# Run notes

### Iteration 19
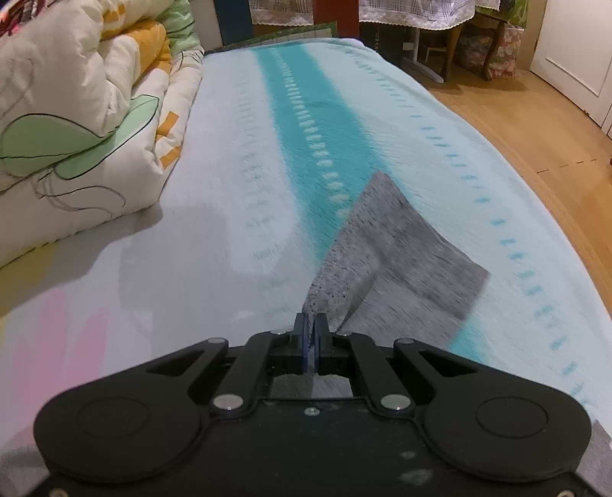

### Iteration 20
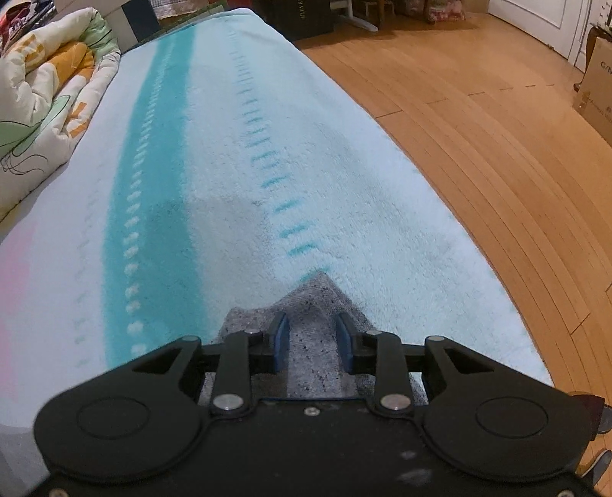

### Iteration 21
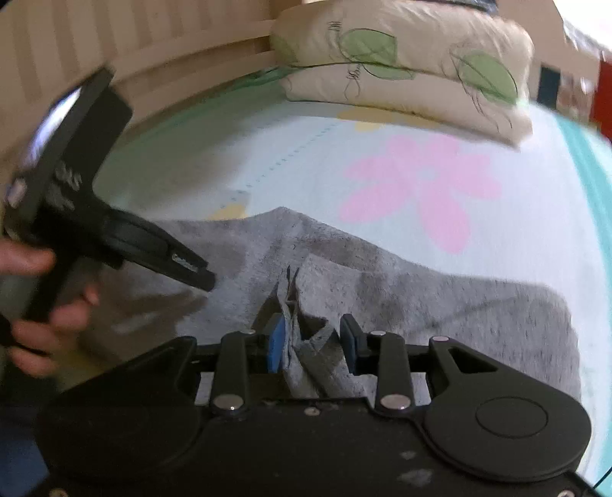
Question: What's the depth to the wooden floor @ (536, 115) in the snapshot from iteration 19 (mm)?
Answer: That's 1040 mm.

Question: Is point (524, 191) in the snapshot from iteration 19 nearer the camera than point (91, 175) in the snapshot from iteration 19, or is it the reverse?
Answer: Looks like point (91, 175) in the snapshot from iteration 19.

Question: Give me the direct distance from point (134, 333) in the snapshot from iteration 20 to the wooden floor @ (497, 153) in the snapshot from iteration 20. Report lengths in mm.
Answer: About 876 mm apart.

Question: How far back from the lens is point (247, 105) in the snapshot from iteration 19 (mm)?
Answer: Looks like 401 mm.

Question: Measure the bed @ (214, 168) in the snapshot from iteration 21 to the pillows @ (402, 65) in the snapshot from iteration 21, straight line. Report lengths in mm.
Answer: About 462 mm apart.

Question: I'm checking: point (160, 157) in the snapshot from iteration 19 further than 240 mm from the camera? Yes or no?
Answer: yes

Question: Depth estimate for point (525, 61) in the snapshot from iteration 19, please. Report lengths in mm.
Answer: That's 1439 mm.

